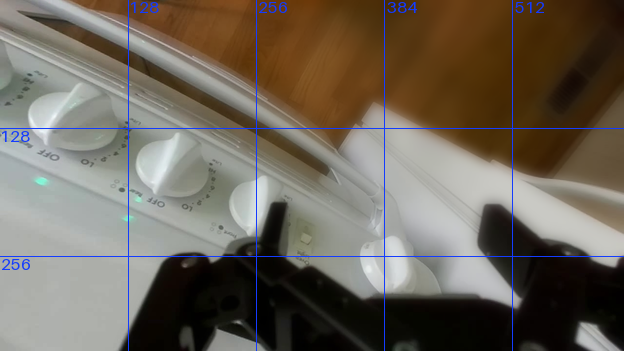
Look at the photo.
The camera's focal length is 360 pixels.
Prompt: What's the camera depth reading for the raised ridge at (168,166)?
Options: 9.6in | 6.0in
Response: 9.6in

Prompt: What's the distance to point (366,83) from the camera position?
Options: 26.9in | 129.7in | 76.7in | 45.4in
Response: 45.4in

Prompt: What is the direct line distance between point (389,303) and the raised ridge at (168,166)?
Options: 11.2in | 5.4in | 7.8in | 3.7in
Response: 7.8in

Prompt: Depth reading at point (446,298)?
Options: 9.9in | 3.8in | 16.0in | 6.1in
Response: 3.8in

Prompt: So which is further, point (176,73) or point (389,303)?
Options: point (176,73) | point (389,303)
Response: point (176,73)

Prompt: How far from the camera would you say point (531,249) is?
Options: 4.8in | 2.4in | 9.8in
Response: 4.8in

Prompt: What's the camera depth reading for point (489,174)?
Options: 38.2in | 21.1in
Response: 21.1in

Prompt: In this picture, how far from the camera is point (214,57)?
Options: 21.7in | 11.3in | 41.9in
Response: 41.9in

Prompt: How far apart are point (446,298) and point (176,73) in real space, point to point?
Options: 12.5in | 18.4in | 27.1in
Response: 12.5in

